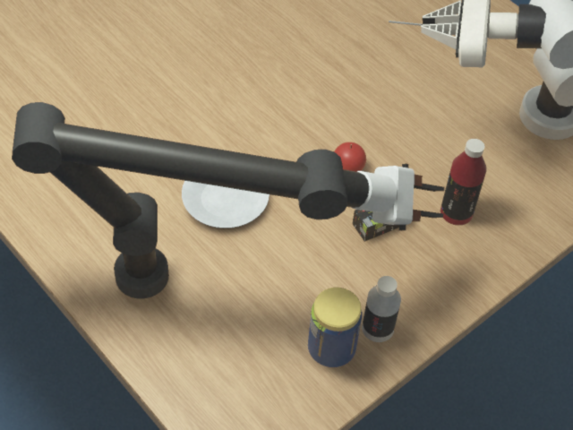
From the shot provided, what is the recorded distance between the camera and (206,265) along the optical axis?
171.2cm

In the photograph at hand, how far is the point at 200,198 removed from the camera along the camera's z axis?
5.882 ft

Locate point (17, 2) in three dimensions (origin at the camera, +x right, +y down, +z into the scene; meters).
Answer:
(-0.550, -0.434, 2.089)

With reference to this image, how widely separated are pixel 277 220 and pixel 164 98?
0.359 meters

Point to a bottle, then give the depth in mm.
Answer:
(464,184), 1696 mm

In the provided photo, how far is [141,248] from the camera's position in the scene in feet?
5.135

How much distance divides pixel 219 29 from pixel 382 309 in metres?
0.775

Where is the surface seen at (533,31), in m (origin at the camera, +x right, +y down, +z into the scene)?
(0.383, -0.285, 1.589)

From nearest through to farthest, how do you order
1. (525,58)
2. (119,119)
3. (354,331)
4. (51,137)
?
(51,137) < (354,331) < (119,119) < (525,58)

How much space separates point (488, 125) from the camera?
1931 millimetres

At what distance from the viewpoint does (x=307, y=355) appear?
161.5cm

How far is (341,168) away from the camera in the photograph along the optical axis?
141.8cm

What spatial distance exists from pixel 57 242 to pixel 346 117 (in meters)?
0.585

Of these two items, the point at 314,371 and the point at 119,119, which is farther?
the point at 119,119

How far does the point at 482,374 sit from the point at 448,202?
79.1 cm

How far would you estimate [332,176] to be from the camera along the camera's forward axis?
139.2 centimetres

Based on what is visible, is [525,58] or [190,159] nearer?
[190,159]

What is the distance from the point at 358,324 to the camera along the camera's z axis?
1532 mm
